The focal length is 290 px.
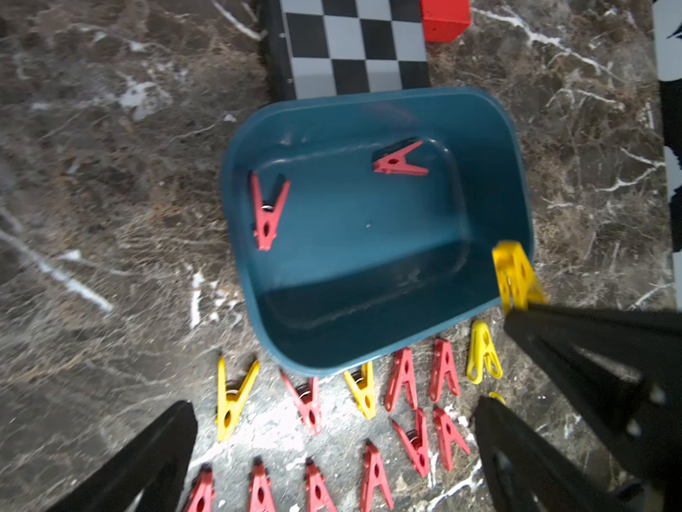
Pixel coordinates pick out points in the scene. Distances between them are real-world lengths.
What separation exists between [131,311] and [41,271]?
57 mm

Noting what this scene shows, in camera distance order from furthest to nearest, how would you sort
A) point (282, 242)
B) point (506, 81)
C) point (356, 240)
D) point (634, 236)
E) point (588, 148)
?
point (634, 236)
point (588, 148)
point (506, 81)
point (356, 240)
point (282, 242)

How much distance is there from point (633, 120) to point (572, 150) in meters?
0.15

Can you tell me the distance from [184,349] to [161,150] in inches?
5.48

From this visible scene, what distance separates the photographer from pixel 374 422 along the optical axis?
0.896 feet

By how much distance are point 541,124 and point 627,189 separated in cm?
18.8

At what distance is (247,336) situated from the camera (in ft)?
0.75

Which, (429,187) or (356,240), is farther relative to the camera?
(429,187)

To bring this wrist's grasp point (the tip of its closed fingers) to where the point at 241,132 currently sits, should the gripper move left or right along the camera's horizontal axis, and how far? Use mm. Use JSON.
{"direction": "left", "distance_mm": 55}

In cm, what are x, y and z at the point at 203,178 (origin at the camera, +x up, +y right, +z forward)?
(5.6, -10.6, 21.7)

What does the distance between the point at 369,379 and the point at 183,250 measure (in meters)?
0.18

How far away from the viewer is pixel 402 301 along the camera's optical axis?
0.876 feet

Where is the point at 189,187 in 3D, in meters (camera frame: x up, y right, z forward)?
(0.049, -0.115, 0.213)

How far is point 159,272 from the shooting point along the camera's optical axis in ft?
0.68

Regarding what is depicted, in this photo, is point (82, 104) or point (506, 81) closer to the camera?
point (82, 104)

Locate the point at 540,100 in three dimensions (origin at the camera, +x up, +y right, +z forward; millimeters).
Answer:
(181, 246, 360)

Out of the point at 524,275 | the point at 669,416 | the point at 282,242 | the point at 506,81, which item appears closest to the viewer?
the point at 669,416

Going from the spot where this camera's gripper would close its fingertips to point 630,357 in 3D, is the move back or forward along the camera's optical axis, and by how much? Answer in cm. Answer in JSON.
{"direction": "forward", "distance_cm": 3.2}

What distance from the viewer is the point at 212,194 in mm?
219

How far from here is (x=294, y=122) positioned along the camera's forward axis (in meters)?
0.19

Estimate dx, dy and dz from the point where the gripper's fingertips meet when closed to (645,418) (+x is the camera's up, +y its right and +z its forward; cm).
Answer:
(-1.7, 13.3, 3.2)

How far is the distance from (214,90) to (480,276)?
277 mm

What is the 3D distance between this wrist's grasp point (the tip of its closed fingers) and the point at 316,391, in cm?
15.4

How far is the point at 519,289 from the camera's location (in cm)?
16.7

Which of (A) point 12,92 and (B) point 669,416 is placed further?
(A) point 12,92

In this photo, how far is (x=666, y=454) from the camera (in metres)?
0.12

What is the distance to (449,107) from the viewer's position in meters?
0.24
